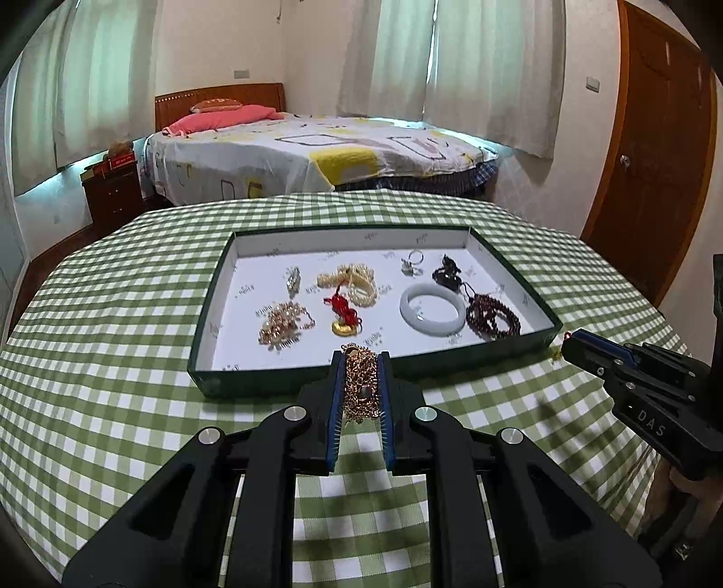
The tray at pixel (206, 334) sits 7.8 inches from the camera.
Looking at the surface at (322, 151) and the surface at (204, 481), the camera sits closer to the surface at (204, 481).
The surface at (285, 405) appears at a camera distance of 7.2 inches.
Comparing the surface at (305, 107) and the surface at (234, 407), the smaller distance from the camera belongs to the surface at (234, 407).
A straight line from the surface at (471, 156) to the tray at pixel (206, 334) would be 56.9 inches long.
